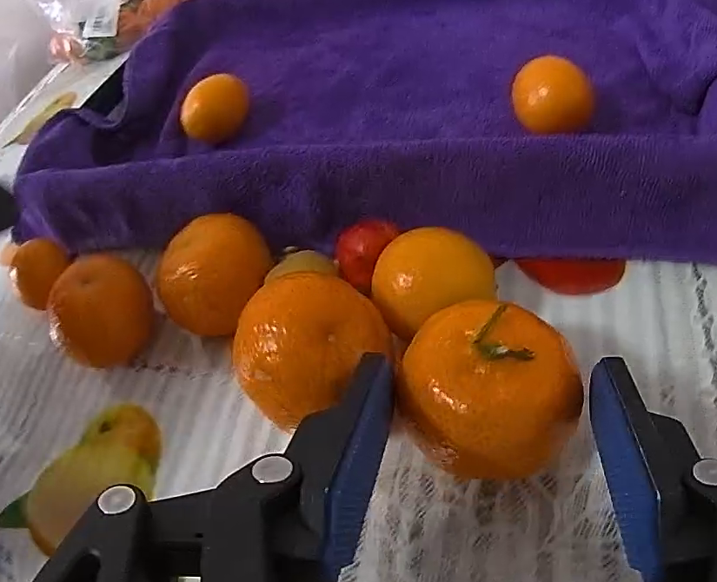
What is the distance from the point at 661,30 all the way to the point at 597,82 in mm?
45

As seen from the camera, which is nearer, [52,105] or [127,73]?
[127,73]

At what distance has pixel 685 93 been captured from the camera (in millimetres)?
167

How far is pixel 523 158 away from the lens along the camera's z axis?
0.147 meters

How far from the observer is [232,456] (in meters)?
0.153

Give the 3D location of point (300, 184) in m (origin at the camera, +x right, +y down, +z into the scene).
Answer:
(-0.020, -0.035, 0.175)

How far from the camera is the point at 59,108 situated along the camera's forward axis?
37.9 centimetres

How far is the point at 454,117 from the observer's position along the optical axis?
0.717 feet

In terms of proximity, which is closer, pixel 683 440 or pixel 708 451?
pixel 683 440

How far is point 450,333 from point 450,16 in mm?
247

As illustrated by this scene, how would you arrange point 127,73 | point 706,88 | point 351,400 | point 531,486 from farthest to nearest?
1. point 127,73
2. point 706,88
3. point 531,486
4. point 351,400

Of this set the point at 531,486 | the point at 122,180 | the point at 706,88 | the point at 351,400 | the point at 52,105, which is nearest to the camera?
the point at 351,400

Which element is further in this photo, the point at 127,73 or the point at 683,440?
the point at 127,73

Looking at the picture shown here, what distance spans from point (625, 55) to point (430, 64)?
0.099m

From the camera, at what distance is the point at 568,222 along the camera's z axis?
0.154 m

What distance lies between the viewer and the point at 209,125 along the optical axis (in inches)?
9.46

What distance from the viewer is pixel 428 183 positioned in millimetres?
162

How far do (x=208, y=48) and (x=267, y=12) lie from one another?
0.154 feet

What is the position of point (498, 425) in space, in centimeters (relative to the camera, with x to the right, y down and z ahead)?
(2.7, 2.7, 10.1)

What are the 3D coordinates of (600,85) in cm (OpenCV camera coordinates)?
(10.6, -9.2, 20.9)

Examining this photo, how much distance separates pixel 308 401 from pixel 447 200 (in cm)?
7.7

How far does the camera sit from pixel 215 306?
0.164 m

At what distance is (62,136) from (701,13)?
1.057ft
